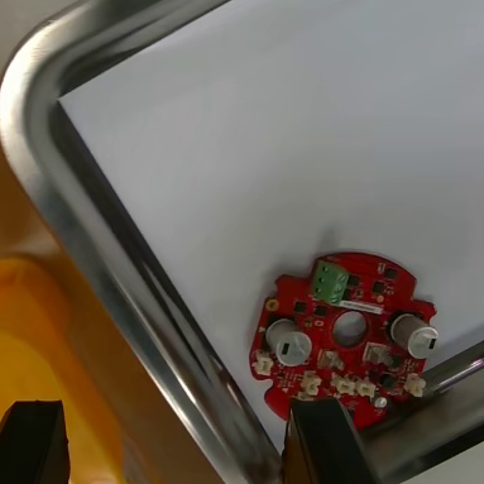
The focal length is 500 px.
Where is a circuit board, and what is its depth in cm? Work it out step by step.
Position in the image: (338, 329)
Edge pixels: (258, 328), (431, 349)
Span in the image = sqrt((431 - 258)**2 + (349 - 328)**2) = 174 px
Physical span ~ 7.9 cm
Depth = focal length * physical span / span in the image = 500 * 7.9 / 174 = 22.7 cm
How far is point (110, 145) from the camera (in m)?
0.201
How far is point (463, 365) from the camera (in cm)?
25.2
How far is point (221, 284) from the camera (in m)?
0.225
